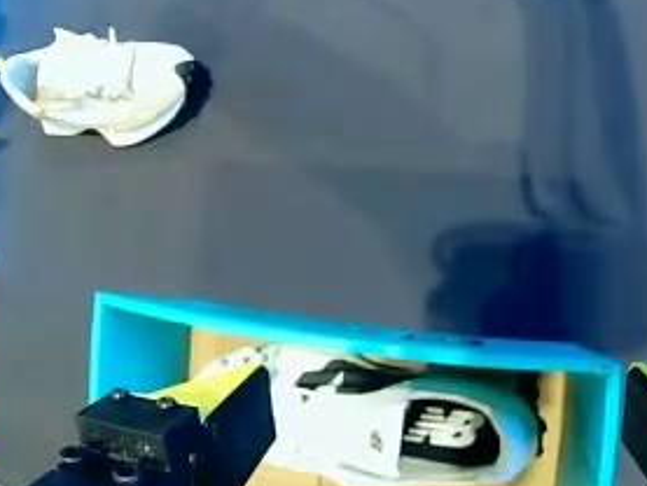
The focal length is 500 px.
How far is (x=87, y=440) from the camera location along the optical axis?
0.081 metres

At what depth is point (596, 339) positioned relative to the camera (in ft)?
1.204

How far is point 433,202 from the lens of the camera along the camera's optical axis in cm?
42.9

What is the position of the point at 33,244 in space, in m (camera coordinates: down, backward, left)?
(0.014, -0.595, 0.402)

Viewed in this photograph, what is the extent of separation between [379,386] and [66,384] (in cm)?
42.8

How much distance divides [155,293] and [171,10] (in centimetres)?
35.0

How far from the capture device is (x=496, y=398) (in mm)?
314

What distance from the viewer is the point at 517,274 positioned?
1.303 feet

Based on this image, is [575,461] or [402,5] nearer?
[575,461]

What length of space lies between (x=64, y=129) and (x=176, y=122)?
0.184 meters

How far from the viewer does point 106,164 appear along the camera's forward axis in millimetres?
564

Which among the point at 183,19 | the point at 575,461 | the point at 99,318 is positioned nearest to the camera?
the point at 575,461

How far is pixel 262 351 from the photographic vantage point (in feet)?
1.351

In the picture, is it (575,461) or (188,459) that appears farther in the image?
(575,461)

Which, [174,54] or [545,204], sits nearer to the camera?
[545,204]

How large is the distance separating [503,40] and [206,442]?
456mm

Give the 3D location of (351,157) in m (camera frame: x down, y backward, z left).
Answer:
(-0.080, -0.460, -0.026)

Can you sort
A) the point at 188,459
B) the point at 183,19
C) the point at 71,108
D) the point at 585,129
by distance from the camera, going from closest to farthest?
the point at 188,459, the point at 585,129, the point at 71,108, the point at 183,19

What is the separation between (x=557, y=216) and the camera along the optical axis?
0.392m

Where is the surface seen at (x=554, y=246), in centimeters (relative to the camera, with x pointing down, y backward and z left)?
(0.6, -38.9, -19.6)

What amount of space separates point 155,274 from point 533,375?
388mm

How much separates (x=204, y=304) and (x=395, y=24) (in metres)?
0.331

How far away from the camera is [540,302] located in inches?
15.25
